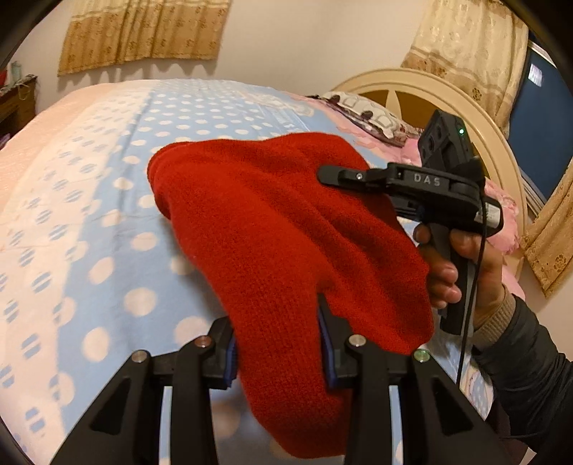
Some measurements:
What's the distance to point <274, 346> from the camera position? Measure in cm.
8 centimetres

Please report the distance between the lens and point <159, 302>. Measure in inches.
7 inches

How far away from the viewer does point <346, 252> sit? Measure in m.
0.14 metres

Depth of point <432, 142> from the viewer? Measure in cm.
16 centimetres

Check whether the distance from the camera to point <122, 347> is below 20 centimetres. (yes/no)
yes

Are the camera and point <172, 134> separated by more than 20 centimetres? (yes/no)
yes

